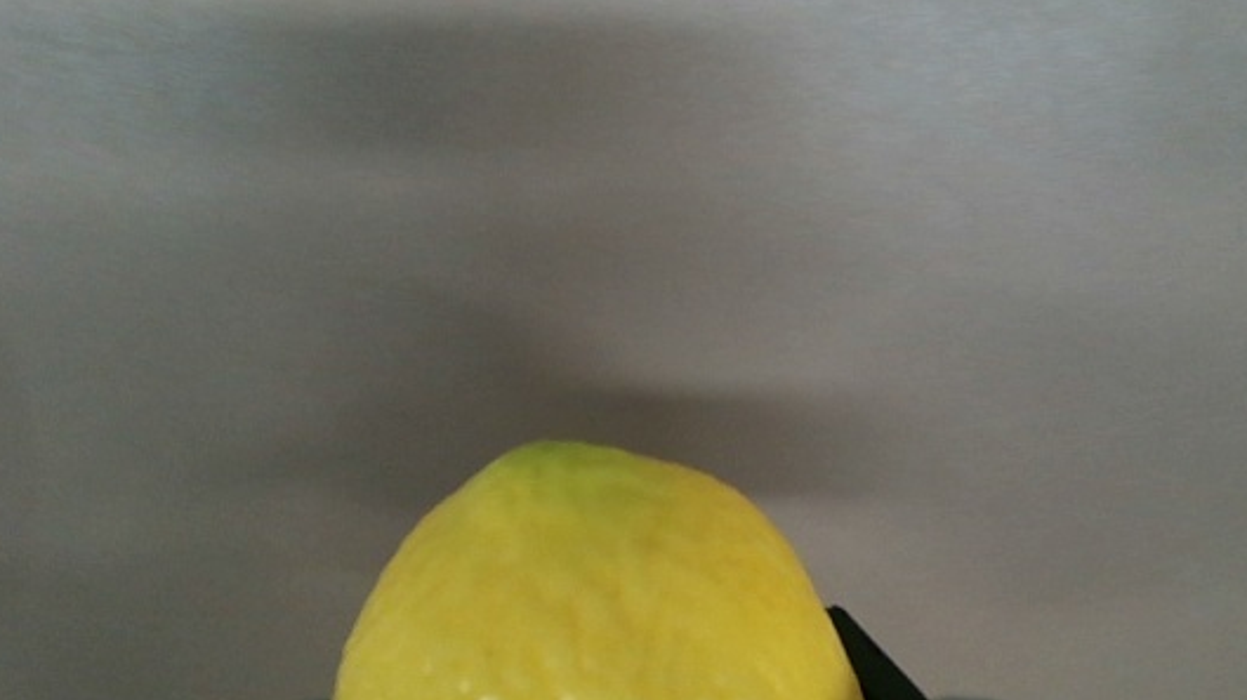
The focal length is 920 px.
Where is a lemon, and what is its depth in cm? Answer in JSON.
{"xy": [592, 665], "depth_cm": 9.3}
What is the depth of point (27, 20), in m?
0.203
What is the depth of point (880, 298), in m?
0.218
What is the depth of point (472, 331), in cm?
22.0
